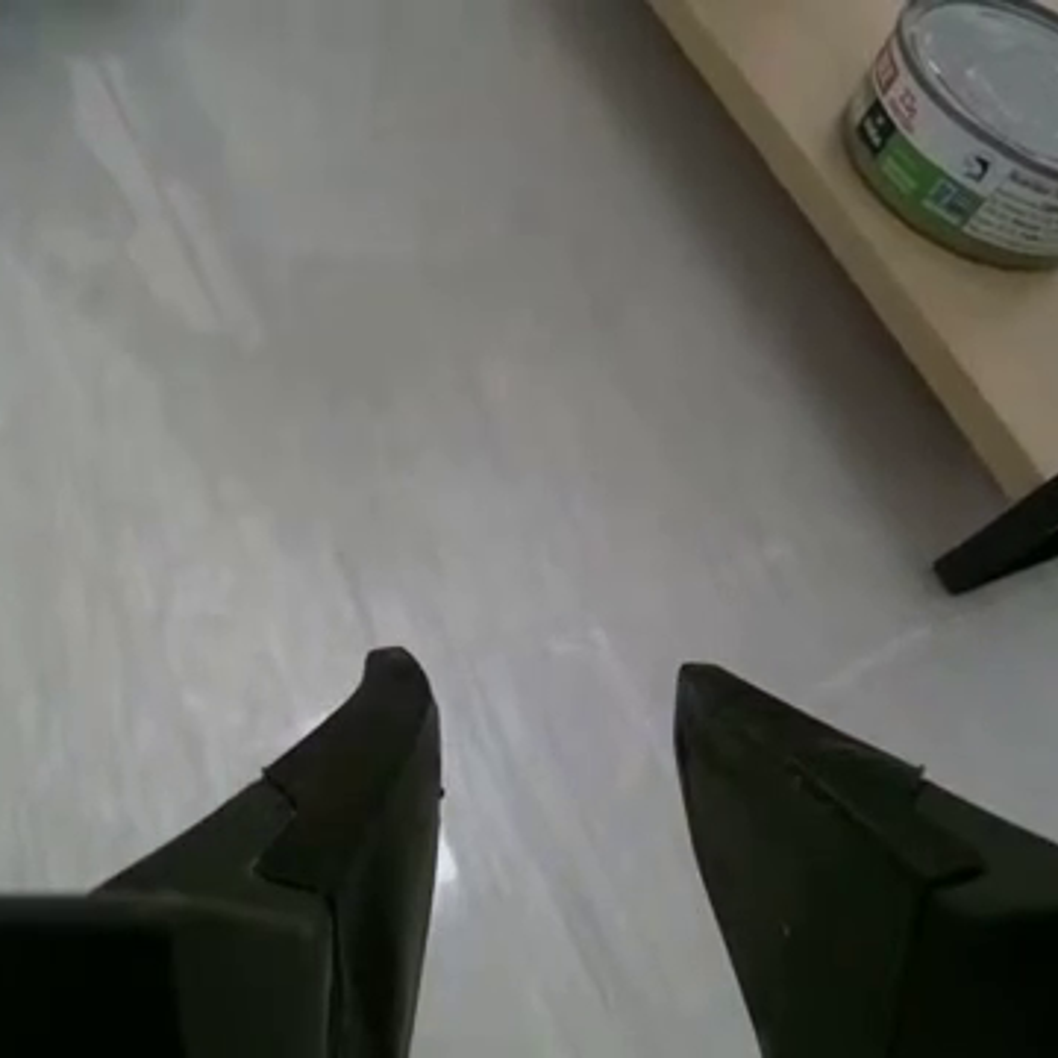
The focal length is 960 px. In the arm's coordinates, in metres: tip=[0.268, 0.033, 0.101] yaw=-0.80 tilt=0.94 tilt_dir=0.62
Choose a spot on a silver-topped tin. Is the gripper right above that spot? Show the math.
Silver-topped tin: pixel (1012, 86)
Going straight down, the gripper lands at: (429, 897)
Offset right in the picture ≈ 0.144 m
Offset up in the picture ≈ 0.204 m
Picture right, in the arm's axes = (cos(yaw), sin(yaw)) = (cos(-0.80), sin(-0.80)) = (0.697, -0.717)
Picture up, in the arm's axes = (-sin(yaw), cos(yaw)) = (0.717, 0.697)
Move = offset right × picture right + offset up × picture up = 0.144 × (0.697, -0.717) + 0.204 × (0.717, 0.697) = (0.247, 0.039) m
Target = tip + move = (0.268, 0.033) + (0.247, 0.039) = (0.515, 0.072) m
Distance to move = √(0.247² + 0.039²) = 0.250 m
Lined up (within 0.02 m)? 0.250 ≥ 0.02, so no
